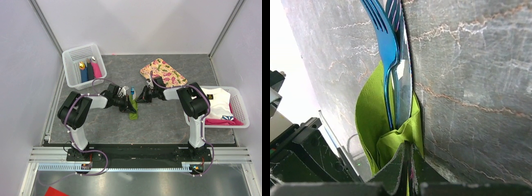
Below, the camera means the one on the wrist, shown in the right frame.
The bright blue fork @ (382, 45) is located 7 cm from the end effector's fingertips.
